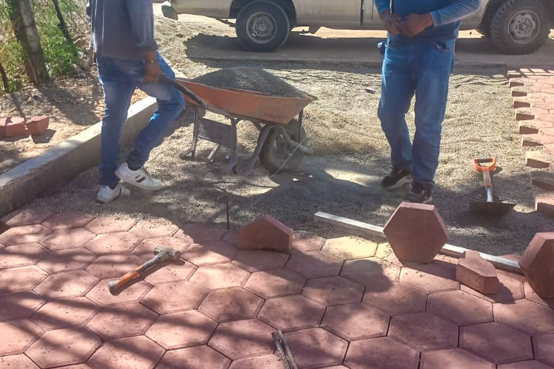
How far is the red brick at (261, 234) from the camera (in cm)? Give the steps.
Edges: (239, 230), (292, 235)
True size across the view ≈ 29.5 cm
Apparent size = √((292 − 239)² + (235 − 230)²) = 53 px
Focal length ≈ 680 px
Depth = focal length × true size ÷ apparent size = 680 × 29.5 ÷ 53 = 378.5 cm
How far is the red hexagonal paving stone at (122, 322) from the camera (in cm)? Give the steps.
Edges: (87, 325), (158, 317)
True size across the view ≈ 32.6 cm
Apparent size = √((158 − 87)² + (325 − 317)²) = 71 px
Depth = focal length × true size ÷ apparent size = 680 × 32.6 ÷ 71 = 312.2 cm
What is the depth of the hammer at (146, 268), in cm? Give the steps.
Edges: (107, 287), (178, 250)
True size across the view ≈ 41.8 cm
Apparent size = √((178 − 107)² + (287 − 250)²) = 80 px
Depth = focal length × true size ÷ apparent size = 680 × 41.8 ÷ 80 = 355.3 cm
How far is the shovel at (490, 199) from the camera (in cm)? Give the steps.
Edges: (492, 156), (492, 217)
True size across the view ≈ 36.2 cm
Apparent size = 217 − 156 = 61 px
Depth = focal length × true size ÷ apparent size = 680 × 36.2 ÷ 61 = 403.5 cm
